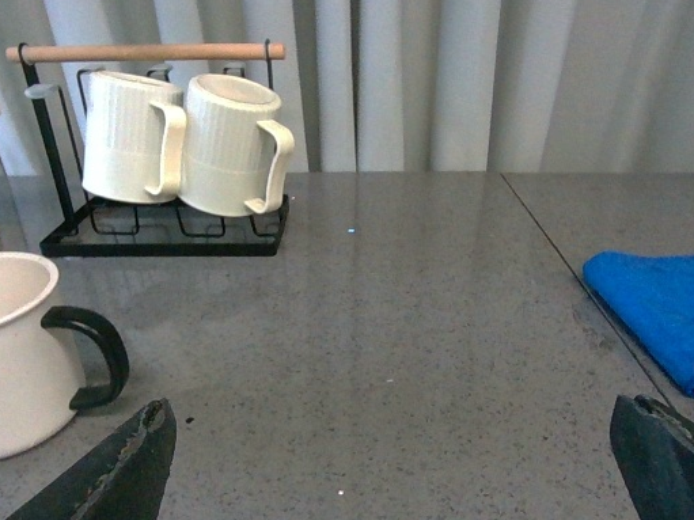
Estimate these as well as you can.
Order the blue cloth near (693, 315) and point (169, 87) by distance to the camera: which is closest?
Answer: The blue cloth near (693, 315).
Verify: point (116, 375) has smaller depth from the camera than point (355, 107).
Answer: Yes.
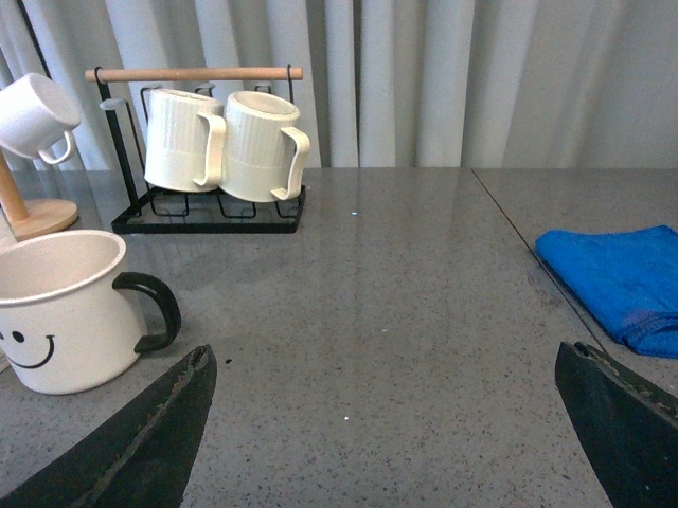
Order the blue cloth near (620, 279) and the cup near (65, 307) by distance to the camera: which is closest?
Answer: The cup.
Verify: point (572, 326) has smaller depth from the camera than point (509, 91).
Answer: Yes.
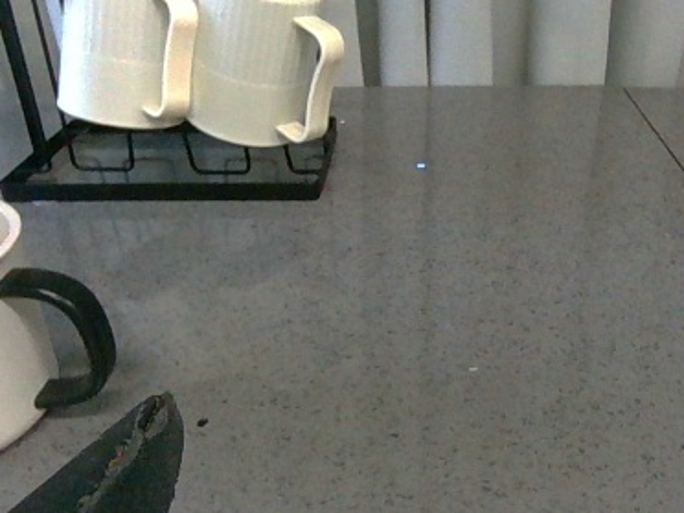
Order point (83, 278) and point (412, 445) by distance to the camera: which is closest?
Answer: Point (412, 445).
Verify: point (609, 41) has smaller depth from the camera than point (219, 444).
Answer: No.
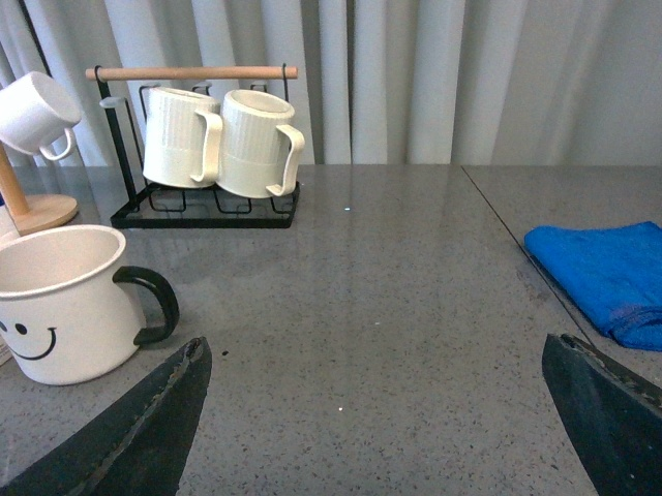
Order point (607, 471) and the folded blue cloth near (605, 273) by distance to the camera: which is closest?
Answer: Point (607, 471).
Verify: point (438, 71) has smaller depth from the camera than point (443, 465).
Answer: No.
